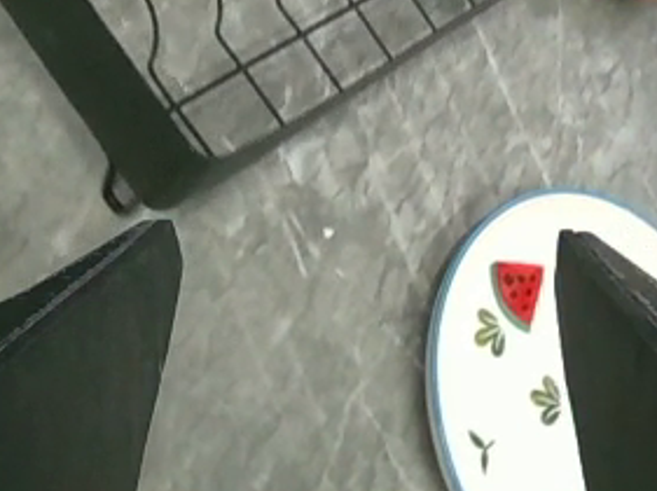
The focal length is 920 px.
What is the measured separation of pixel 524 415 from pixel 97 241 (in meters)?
0.200

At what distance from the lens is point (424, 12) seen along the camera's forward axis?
0.465m

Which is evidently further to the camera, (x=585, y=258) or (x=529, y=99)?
(x=529, y=99)

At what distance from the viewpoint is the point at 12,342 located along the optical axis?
0.322ft

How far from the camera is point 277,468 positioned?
0.358m

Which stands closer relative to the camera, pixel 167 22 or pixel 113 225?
pixel 113 225

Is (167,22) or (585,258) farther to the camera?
(167,22)

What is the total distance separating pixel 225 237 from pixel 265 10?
0.369ft

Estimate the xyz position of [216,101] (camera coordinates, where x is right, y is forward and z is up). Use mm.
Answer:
(-47, 389, 61)

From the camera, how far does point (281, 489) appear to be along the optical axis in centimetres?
35.6

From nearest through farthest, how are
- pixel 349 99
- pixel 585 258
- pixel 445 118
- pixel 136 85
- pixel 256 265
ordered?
pixel 585 258
pixel 136 85
pixel 256 265
pixel 349 99
pixel 445 118

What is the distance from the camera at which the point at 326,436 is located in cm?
37.1

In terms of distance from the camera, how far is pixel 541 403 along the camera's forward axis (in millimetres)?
419

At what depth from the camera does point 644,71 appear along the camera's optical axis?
54.6 centimetres

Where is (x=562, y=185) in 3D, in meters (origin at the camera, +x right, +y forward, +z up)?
(0.124, 0.479, 0.032)

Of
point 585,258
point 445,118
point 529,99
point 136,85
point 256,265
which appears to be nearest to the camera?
point 585,258

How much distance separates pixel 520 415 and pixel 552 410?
2.0cm

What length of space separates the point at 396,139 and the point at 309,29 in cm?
6.6

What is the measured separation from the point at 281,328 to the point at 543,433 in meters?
0.132

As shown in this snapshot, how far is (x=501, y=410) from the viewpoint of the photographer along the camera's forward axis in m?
0.405

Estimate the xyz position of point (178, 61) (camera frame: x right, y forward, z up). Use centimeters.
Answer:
(-6.3, 38.6, 7.8)

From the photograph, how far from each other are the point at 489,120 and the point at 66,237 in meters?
0.225

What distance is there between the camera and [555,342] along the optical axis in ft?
1.423
